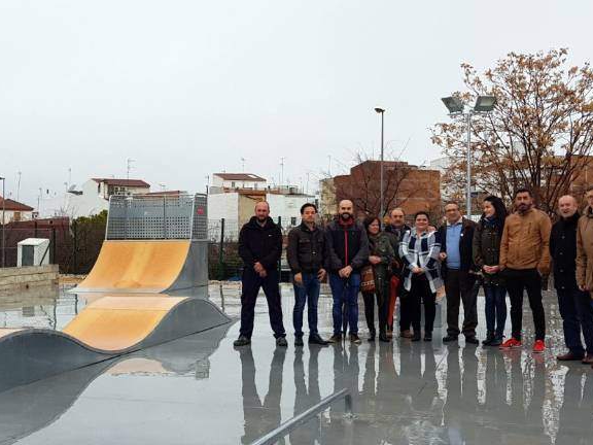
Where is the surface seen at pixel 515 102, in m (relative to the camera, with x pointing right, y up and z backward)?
(6.75, 3.71, -21.96)

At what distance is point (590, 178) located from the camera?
1176 inches

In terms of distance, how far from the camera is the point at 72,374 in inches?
260

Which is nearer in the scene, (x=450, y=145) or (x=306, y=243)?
(x=306, y=243)

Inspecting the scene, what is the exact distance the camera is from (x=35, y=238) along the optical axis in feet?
67.5

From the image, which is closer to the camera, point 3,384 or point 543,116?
point 3,384

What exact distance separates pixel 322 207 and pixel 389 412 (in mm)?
46356

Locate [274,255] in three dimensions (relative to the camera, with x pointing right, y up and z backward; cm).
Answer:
(-27, -40, -838)

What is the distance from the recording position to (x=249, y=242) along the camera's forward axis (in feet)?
27.4

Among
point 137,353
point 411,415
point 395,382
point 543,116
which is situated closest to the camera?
point 411,415

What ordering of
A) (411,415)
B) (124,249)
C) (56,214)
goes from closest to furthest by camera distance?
(411,415)
(124,249)
(56,214)

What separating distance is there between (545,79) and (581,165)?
300 cm

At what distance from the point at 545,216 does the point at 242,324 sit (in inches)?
146

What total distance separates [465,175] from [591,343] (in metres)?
16.8

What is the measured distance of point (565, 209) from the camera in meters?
7.55

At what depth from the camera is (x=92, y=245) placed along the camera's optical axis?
25.4 meters

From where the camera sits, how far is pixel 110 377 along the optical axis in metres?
6.50

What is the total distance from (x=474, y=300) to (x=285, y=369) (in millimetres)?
2933

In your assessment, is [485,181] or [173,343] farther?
[485,181]

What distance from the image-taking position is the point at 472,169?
917 inches

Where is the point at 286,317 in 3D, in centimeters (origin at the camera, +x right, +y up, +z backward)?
(-16, -157, -1151)

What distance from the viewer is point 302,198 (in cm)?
7713

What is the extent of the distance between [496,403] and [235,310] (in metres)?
7.48
